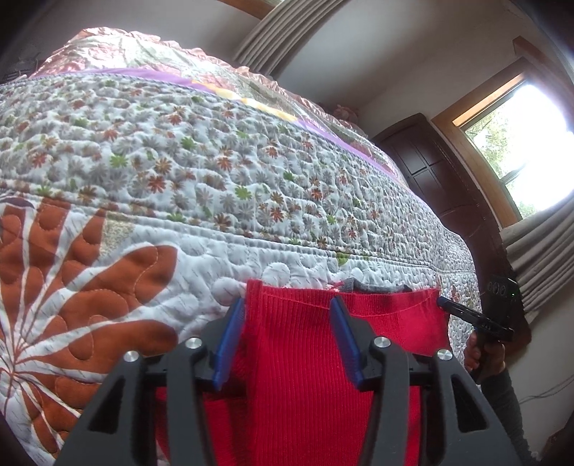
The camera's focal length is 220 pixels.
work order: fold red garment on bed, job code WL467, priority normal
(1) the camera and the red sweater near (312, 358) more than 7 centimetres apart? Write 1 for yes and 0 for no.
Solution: 1
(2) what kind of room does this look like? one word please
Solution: bedroom
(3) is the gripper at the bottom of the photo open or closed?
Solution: it's open
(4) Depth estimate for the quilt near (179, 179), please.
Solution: 13.5 centimetres
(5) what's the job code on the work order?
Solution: WL467
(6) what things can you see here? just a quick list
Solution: red garment, patterned quilt, bed, window, curtains, gripper, someone's hand
